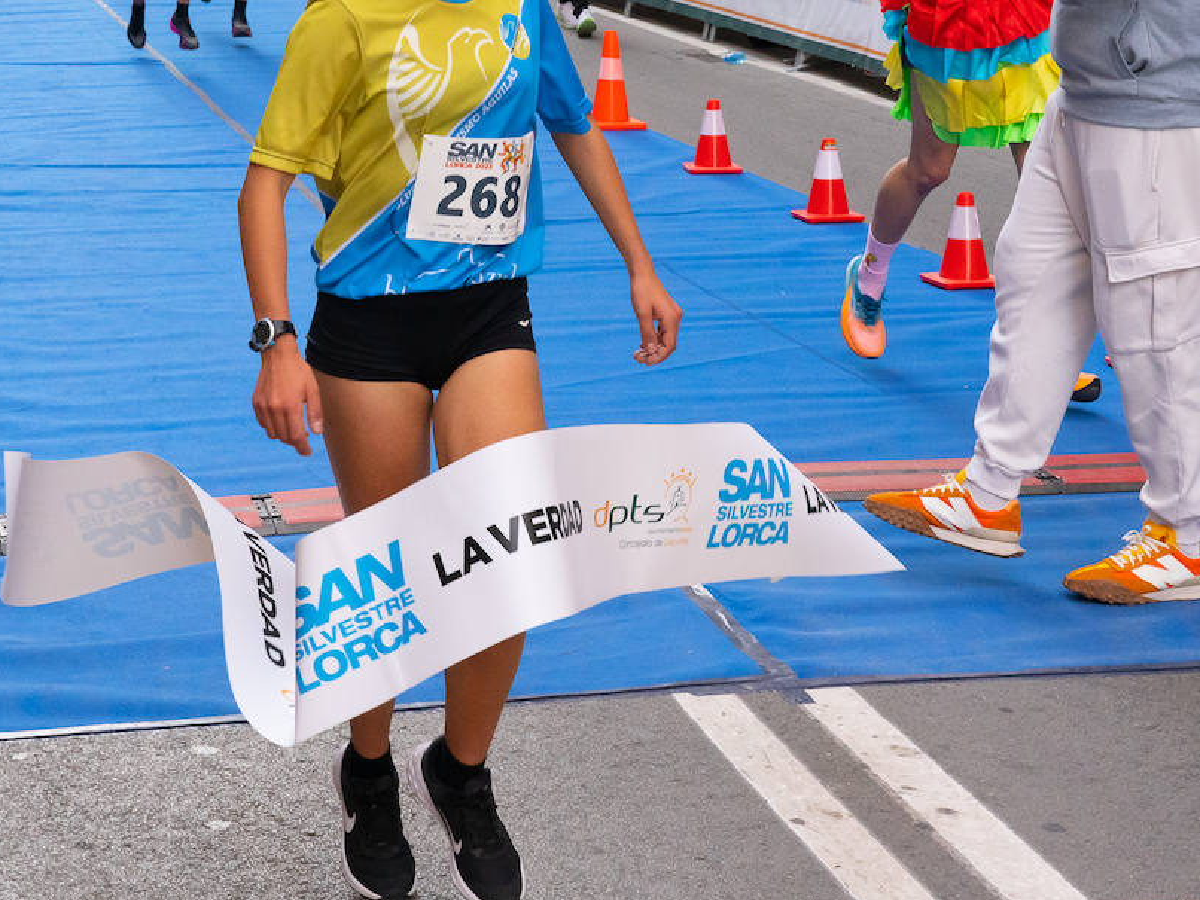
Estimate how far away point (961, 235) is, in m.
8.414
